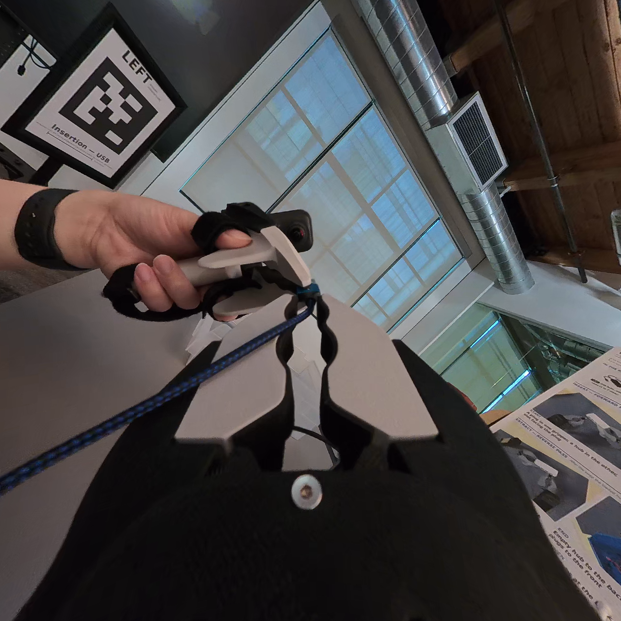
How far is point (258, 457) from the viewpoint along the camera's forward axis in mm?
72

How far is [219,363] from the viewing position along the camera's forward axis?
8.1 centimetres

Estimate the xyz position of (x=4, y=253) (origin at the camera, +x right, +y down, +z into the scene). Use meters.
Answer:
(-0.244, -0.046, 0.208)

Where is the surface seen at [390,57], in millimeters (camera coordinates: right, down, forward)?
(629, -1979, 2037)

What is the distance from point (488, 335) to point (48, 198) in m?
5.15

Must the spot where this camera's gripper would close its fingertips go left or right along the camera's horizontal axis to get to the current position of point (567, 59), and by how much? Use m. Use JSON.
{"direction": "right", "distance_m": 1.868}

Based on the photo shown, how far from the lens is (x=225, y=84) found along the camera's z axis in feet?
3.63

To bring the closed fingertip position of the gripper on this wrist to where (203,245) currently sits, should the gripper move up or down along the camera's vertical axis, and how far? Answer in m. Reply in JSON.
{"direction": "up", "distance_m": 0.038}

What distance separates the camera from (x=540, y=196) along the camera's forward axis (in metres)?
2.83

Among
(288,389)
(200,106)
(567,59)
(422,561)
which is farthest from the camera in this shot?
(567,59)

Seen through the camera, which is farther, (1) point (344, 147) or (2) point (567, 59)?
(1) point (344, 147)

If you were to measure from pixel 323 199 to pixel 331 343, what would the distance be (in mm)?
3069

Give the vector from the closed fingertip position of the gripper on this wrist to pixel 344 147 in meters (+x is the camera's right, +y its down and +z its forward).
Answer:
(0.368, -1.731, 2.631)

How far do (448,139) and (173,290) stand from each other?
106.83 inches

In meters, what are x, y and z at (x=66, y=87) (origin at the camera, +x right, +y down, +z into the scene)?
(-0.479, -0.437, 0.511)

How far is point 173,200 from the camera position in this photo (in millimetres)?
2447

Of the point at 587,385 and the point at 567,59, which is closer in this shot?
the point at 587,385

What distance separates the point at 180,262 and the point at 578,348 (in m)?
4.35

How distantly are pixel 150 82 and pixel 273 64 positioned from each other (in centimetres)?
237.6

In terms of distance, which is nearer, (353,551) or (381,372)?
(353,551)

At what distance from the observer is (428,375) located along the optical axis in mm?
80

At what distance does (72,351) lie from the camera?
0.948 ft

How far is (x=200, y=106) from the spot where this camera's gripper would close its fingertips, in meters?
1.37

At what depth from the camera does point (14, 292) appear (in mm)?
1197

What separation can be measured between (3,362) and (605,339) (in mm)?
3493

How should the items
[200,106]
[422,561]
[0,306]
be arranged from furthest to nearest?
[200,106] → [0,306] → [422,561]

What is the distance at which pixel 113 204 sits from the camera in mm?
198
